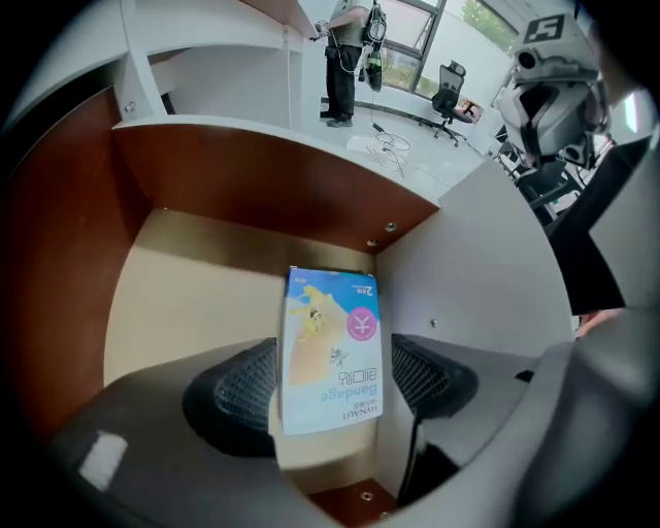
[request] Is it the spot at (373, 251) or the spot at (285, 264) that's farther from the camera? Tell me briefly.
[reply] The spot at (373, 251) is the more distant one.
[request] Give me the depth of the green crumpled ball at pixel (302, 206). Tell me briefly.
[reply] I don't see the green crumpled ball anywhere in the frame.
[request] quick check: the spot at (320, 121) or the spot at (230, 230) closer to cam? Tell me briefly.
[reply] The spot at (230, 230), I think.
